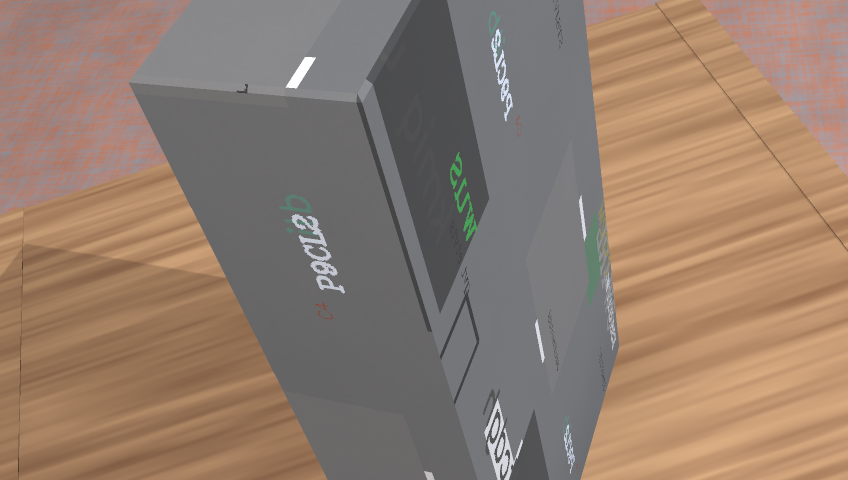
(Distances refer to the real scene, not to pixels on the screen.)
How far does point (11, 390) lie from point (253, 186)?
0.759 ft

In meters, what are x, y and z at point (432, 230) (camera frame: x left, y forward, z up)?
(-0.001, 0.164, 0.001)

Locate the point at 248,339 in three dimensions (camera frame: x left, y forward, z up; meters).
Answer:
(0.057, 0.347, -0.032)

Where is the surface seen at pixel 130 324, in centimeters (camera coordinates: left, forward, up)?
(9.9, 36.2, -2.9)

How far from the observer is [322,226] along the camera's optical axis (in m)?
0.16

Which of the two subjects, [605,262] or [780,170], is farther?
[780,170]

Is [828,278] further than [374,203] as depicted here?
Yes

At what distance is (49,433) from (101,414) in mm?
17

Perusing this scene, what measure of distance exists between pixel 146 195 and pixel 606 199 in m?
0.17

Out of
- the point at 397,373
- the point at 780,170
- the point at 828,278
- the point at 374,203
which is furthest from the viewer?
the point at 780,170

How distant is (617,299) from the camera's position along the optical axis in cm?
32.9

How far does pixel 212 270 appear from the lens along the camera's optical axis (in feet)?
1.22

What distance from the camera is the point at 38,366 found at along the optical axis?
357mm

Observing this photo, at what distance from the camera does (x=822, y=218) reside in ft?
1.10

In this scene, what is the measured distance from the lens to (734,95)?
380 mm

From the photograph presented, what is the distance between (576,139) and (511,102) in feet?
0.16

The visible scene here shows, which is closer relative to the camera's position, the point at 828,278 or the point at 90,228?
the point at 828,278

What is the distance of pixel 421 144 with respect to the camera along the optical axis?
15.5cm

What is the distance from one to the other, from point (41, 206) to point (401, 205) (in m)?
0.30

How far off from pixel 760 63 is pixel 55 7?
0.74 m

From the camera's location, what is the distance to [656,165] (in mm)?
365

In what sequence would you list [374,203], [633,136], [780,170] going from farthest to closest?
[633,136], [780,170], [374,203]

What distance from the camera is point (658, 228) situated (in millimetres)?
345
